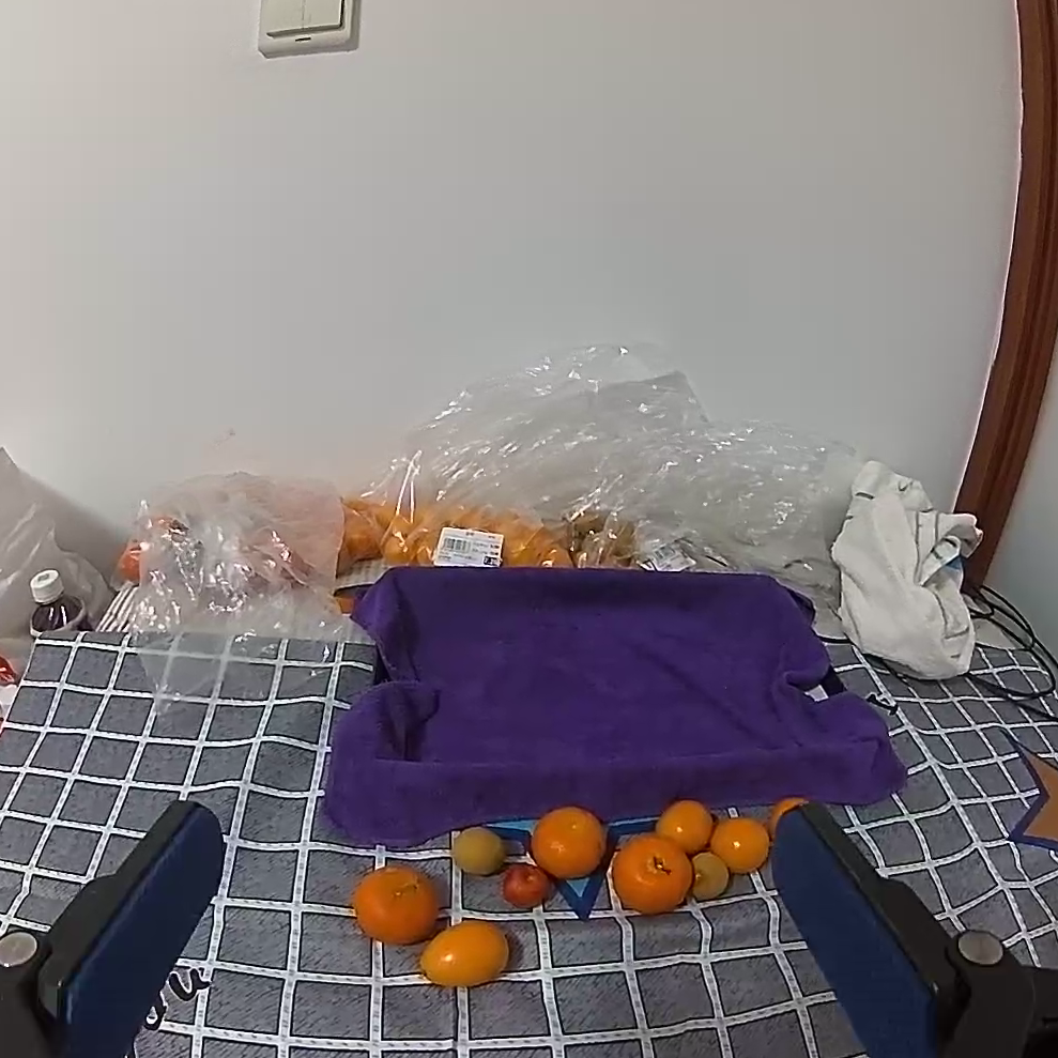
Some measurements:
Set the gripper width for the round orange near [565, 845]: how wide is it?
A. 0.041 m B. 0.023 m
A. 0.041 m
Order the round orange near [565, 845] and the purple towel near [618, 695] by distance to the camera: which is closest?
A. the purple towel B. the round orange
B. the round orange
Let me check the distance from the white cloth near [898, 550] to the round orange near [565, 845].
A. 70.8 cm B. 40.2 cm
B. 40.2 cm
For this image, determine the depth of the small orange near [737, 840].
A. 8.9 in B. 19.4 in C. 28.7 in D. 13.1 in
D. 13.1 in
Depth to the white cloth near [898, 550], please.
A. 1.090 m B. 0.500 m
B. 0.500 m
